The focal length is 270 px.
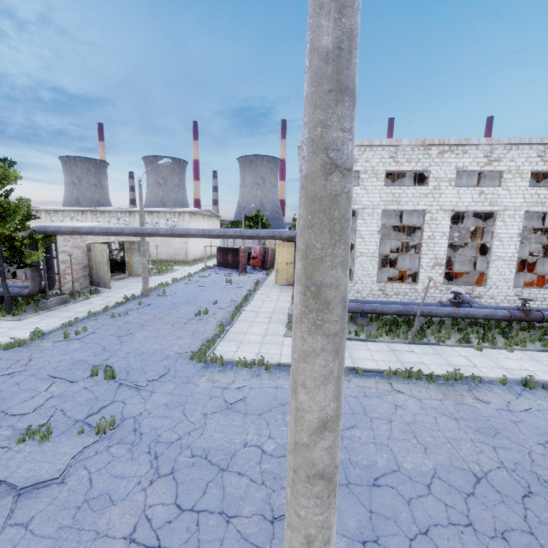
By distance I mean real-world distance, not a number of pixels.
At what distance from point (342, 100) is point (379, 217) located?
18.8 m

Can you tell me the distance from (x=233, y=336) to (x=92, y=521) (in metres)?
9.00

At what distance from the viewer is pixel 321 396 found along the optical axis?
1840 millimetres

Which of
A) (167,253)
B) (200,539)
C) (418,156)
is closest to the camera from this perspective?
(200,539)

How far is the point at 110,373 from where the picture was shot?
9.67m

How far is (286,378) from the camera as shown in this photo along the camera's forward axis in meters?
10.1

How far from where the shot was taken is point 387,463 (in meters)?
6.43

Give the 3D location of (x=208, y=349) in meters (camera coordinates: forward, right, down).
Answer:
(12.27, -2.93, 3.39)

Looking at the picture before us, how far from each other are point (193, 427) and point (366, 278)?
50.8 ft

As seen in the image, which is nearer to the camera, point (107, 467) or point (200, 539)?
point (200, 539)

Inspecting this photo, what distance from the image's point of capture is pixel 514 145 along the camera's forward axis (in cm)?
1738

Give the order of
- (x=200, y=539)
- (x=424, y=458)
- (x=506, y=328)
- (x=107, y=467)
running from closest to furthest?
1. (x=200, y=539)
2. (x=107, y=467)
3. (x=424, y=458)
4. (x=506, y=328)

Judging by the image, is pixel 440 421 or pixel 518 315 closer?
pixel 440 421

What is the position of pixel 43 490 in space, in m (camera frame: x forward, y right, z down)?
(5.62, -4.73, 4.44)

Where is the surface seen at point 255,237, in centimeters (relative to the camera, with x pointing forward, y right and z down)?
(1555, -105, -207)

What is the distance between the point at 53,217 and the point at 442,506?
70.4 meters

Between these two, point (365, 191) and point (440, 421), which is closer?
point (440, 421)

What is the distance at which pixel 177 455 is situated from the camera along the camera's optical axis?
6.56 meters

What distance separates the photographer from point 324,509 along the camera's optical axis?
77.7 inches

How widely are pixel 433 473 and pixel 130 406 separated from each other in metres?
8.26

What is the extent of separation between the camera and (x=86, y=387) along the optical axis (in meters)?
9.25

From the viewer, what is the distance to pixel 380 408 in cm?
843

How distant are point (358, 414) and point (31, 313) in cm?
1958
